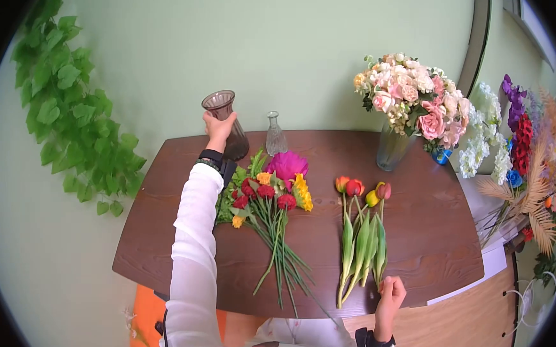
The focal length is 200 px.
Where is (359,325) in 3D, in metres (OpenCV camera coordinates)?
(0.452, 0.846, 0.775)

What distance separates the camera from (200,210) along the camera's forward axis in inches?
12.38

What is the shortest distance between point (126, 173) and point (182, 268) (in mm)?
604

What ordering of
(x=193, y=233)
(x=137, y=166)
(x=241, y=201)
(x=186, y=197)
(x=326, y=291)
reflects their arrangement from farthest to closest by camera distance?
(x=137, y=166)
(x=241, y=201)
(x=326, y=291)
(x=186, y=197)
(x=193, y=233)

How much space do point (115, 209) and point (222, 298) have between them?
22.96 inches

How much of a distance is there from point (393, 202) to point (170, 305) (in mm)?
574

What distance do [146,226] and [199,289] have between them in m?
0.40

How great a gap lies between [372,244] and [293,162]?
28.1 centimetres

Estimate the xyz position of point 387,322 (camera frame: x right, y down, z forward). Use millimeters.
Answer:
(224, 305, 266)

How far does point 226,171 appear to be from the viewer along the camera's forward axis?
436 mm

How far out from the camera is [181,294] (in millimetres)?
212

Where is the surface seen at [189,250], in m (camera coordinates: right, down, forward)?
(-0.141, 0.122, 0.274)

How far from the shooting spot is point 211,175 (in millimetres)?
367

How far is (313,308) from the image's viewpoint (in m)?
0.34

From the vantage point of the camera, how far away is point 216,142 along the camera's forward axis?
1.373ft

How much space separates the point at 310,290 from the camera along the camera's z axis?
0.36 metres

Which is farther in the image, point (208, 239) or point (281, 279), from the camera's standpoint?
point (281, 279)

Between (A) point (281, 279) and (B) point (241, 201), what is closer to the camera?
(A) point (281, 279)

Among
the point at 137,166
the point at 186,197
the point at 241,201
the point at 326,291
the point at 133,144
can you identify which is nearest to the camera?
the point at 186,197

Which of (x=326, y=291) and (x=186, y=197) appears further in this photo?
(x=326, y=291)

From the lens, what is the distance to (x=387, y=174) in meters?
0.56

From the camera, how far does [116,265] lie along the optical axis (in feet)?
1.34

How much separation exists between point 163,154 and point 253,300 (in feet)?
2.08
